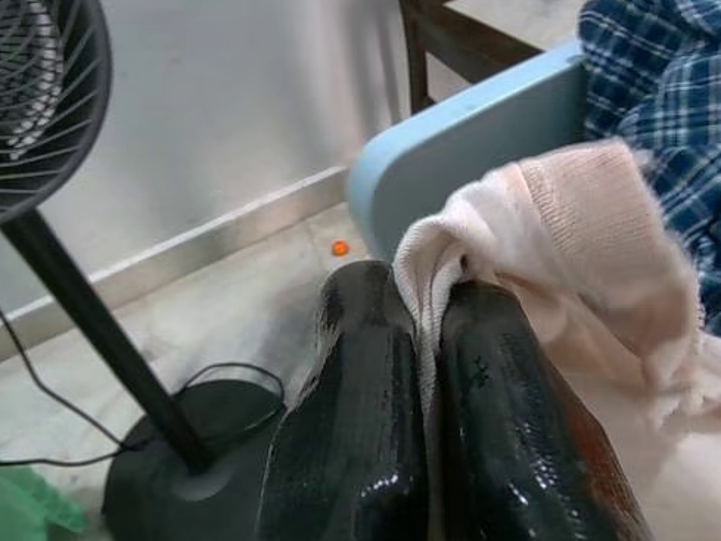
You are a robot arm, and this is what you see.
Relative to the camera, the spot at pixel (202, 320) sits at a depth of 108.3 cm.
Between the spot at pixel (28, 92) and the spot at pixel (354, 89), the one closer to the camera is the spot at pixel (28, 92).
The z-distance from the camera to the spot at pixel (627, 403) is 11.0 cm.
